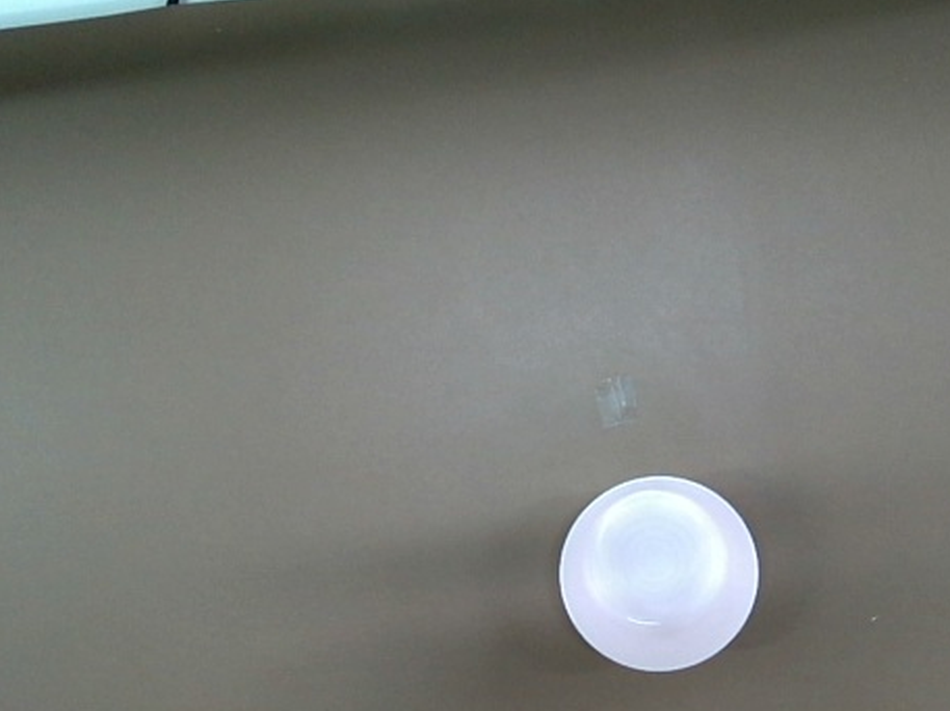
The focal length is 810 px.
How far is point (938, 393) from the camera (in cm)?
51.7
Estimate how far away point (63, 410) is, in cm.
53.0
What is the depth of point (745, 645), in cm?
53.7
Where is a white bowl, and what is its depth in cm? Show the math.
Pixel: (657, 562)
Edge pixels: (560, 573), (757, 573)
Apparent size = 757 - 560 = 197 px
Real size ≈ 12.8 cm
Distance from the camera = focal length × real size / apparent size = 810 × 12.8 / 197 = 52.6 cm
